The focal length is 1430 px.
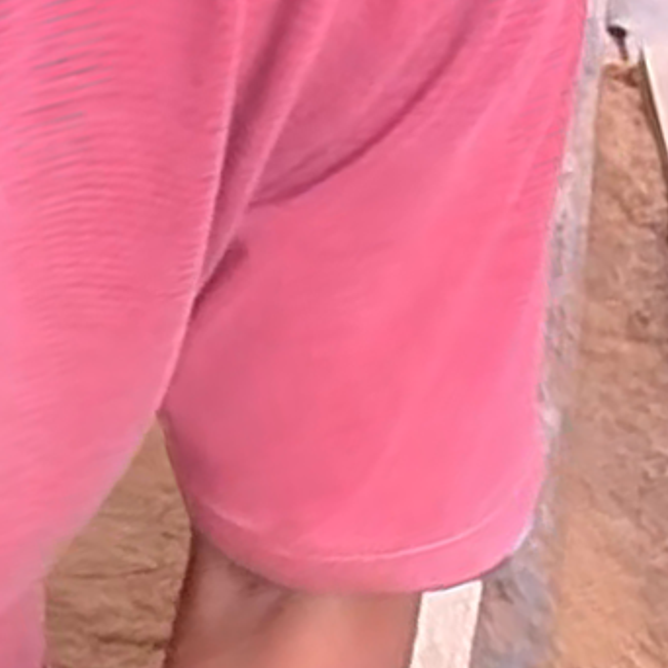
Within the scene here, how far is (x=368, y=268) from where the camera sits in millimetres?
330

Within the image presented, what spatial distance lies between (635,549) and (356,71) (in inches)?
40.37

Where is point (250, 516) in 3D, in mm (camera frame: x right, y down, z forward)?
(-23, 50, 392)

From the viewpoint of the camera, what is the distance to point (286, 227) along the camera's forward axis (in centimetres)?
30.9

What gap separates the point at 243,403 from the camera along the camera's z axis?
13.83 inches

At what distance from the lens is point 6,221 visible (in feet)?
0.890

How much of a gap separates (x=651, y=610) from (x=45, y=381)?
93.2cm

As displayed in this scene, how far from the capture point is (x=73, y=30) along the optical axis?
0.830ft

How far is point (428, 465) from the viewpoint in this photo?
1.264 feet

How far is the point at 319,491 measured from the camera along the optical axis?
0.375 meters

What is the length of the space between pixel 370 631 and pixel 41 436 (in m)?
0.142

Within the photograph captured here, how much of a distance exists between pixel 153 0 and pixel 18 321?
0.246 ft

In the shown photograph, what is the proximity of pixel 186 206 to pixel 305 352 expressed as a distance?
0.071 metres

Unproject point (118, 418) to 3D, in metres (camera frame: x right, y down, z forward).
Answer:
(-0.051, 0.020, 0.336)

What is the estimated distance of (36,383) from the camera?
30.9 centimetres

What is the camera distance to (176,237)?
0.943 feet

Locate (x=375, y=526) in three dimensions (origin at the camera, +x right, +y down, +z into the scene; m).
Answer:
(0.011, 0.052, 0.386)
